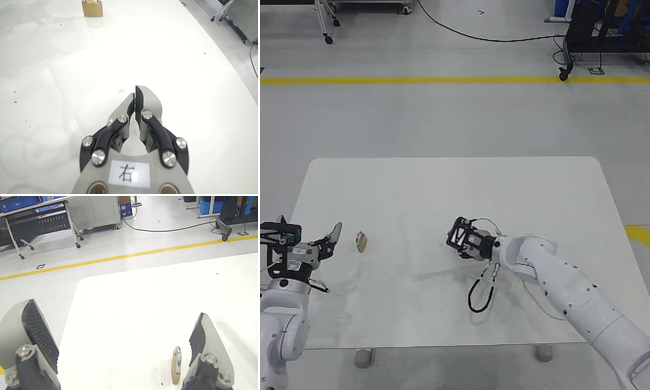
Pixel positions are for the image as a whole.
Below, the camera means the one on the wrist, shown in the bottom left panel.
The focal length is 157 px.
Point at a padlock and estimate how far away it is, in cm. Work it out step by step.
Position in the image: (177, 365)
Opposite edges: (175, 384), (177, 346)
Span in pixels = √((177 − 175)² + (384 − 346)²) = 38 px
Real span ≈ 6.4 cm
Distance = focal length × real span ÷ span in pixels = 157 × 6.4 ÷ 38 = 26.4 cm
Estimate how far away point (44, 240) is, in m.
3.217
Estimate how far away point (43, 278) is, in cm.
207.1
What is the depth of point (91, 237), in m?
2.869
